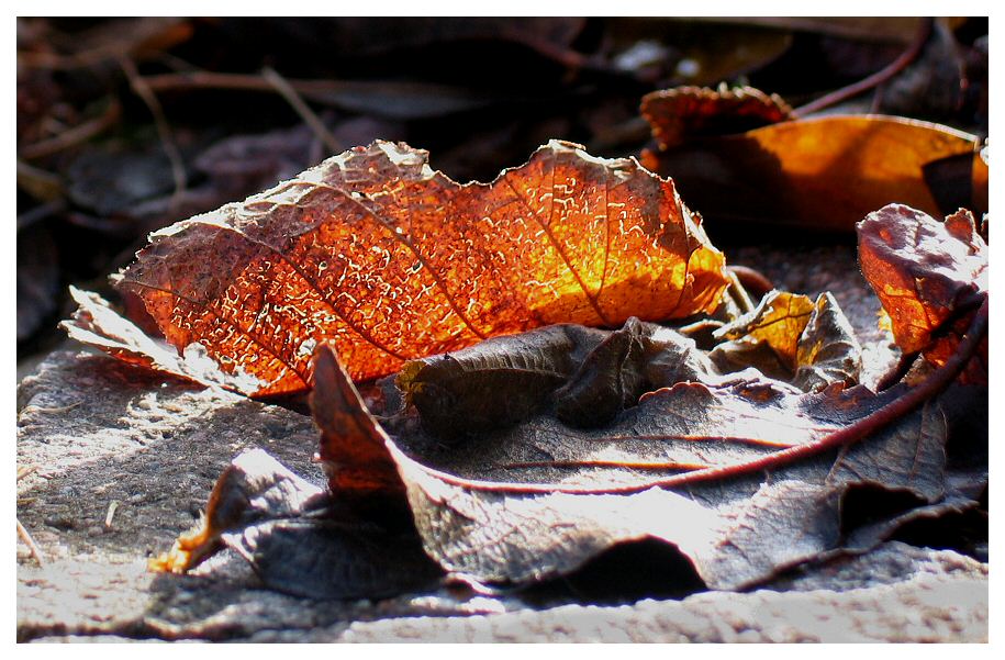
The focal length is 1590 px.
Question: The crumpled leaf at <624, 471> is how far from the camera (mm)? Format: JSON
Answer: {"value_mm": 190}

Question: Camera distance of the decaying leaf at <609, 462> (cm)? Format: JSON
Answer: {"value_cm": 19.1}

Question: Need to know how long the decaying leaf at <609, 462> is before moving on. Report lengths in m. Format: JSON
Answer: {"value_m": 0.096}

